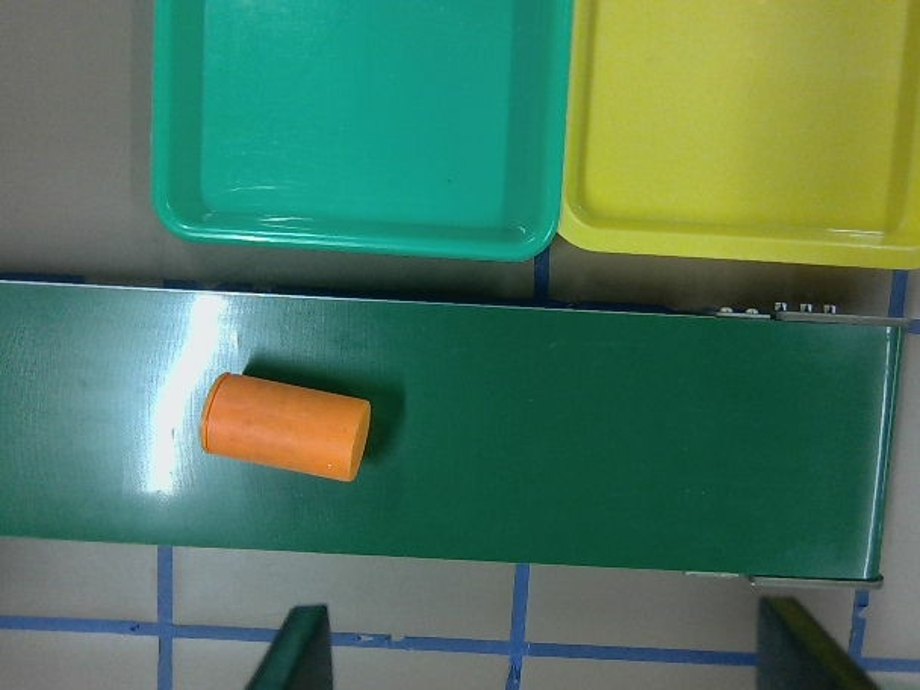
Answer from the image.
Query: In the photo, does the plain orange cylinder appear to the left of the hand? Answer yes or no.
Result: Yes.
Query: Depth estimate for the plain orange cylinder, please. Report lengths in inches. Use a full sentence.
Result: The camera's distance to the plain orange cylinder comes out to 14.8 inches.
